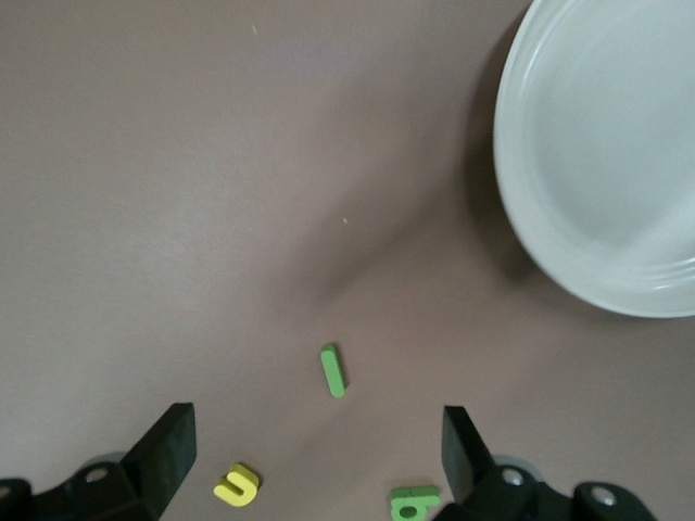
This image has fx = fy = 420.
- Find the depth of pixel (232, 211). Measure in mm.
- 231 mm
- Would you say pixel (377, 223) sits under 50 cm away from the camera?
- yes
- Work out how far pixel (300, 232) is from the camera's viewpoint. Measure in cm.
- 23.4 cm
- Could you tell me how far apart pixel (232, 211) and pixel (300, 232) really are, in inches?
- 1.5 in
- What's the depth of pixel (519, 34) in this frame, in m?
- 0.184 m
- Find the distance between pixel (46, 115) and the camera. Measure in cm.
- 21.6 cm
